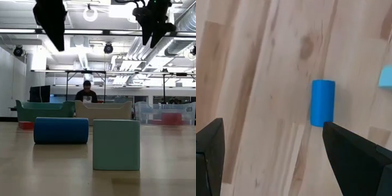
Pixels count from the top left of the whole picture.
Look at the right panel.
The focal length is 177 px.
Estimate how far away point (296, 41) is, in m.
0.258
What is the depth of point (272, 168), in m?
0.267
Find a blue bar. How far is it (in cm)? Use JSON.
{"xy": [322, 102], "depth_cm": 23.3}
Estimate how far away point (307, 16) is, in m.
0.256
